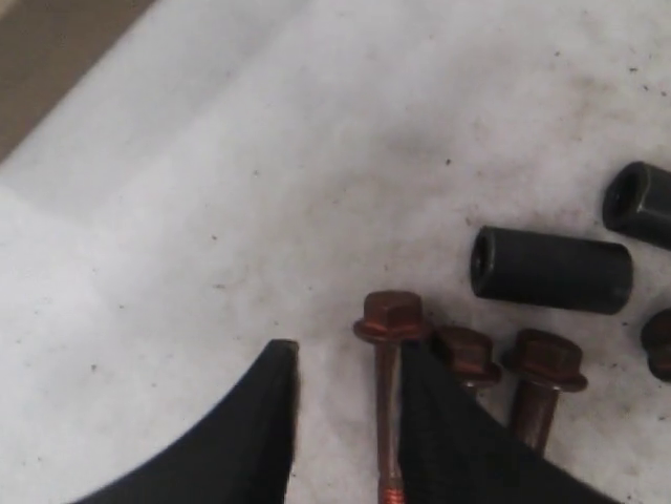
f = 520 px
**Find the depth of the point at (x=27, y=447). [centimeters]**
14.6 cm.

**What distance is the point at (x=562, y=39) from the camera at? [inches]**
5.3 in.

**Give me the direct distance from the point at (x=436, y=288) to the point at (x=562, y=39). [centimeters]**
7.2 cm.

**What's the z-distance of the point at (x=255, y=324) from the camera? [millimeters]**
142 mm.

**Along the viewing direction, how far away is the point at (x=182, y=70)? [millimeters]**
140 mm.

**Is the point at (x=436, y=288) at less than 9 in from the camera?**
Yes.

